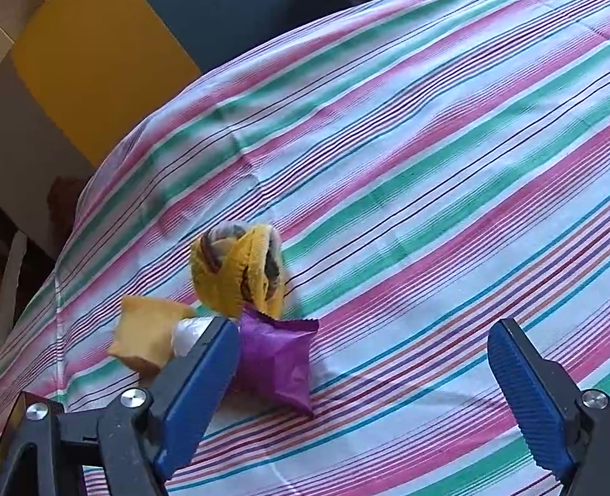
depth from camera for the purple packet seen at 275,357
[m] Leave out the unit. 0.195
How far into the scene is the spot at pixel 501,49, counting from the camera? [m] Leave out the unit. 0.248
depth from camera for the spot at pixel 202,173
[m] Leave out the unit. 0.343
Which is the more distant of the spot at pixel 523,32 and the spot at pixel 102,330? spot at pixel 102,330
